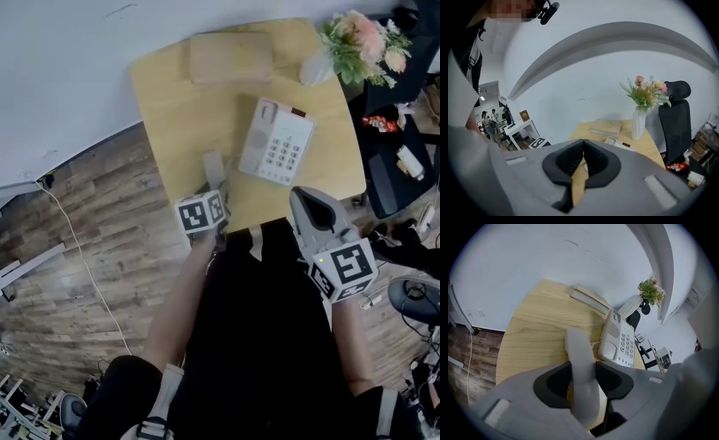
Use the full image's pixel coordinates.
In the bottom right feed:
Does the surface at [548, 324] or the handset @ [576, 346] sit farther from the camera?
the surface at [548, 324]

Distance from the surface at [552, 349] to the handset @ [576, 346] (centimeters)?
5.6 cm

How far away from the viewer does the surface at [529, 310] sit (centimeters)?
13.9 cm

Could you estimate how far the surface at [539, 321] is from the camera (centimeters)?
14.0 cm

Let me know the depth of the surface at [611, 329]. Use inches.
7.8 in

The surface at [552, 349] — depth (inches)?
4.8 in

